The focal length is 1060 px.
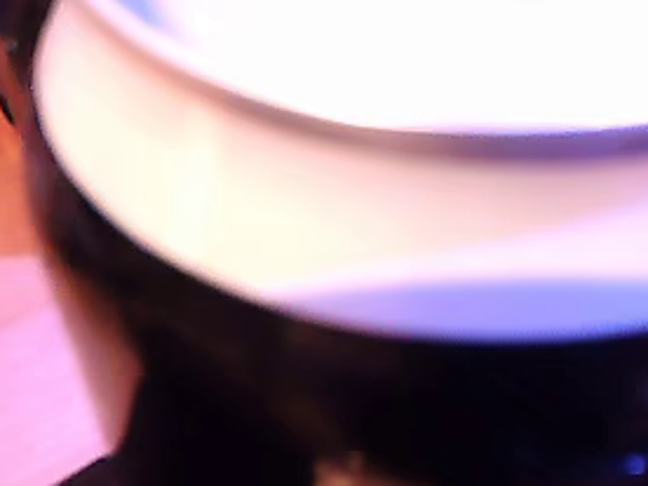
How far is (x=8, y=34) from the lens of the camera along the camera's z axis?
18.5 cm

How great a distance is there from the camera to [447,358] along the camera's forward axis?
0.049m

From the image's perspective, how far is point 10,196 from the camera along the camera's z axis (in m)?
0.222

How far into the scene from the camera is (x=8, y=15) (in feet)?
0.600

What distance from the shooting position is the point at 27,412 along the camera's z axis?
18.2cm
